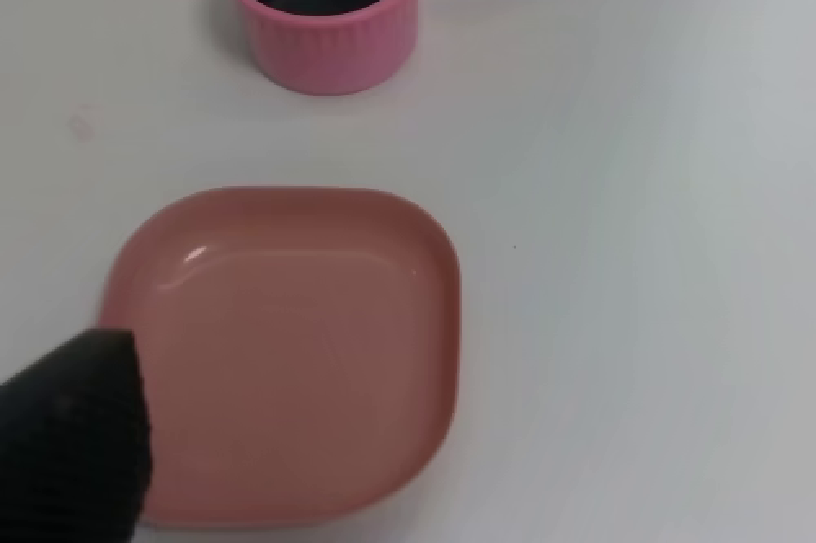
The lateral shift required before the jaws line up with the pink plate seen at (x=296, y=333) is 9.3 cm to the left.
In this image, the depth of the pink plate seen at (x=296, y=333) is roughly 39.4 cm.
